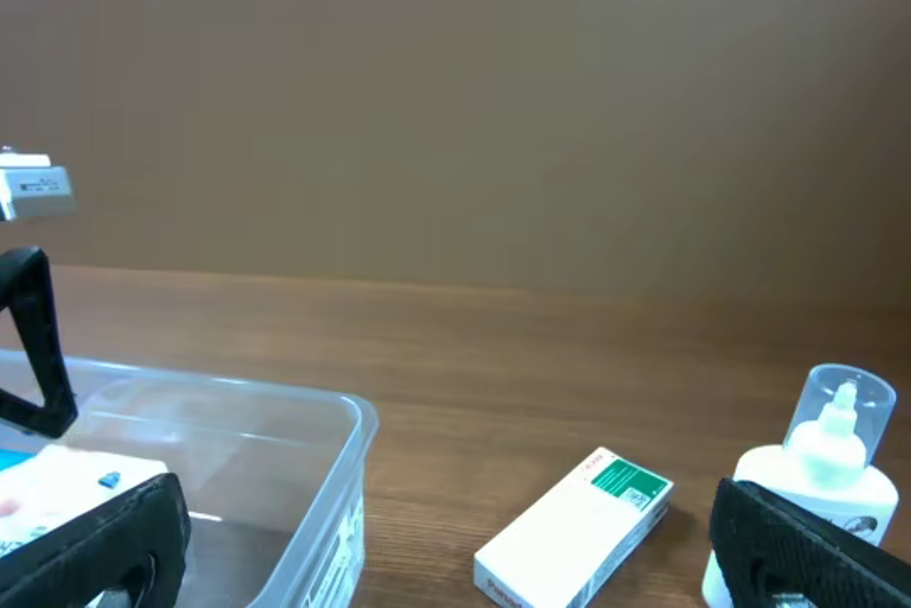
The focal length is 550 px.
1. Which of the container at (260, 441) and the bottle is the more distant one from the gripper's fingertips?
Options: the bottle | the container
the container
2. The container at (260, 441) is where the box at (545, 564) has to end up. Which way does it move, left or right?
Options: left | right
left
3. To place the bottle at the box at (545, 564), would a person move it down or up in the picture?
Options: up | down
down
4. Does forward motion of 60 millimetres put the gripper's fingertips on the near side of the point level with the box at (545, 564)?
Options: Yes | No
Yes
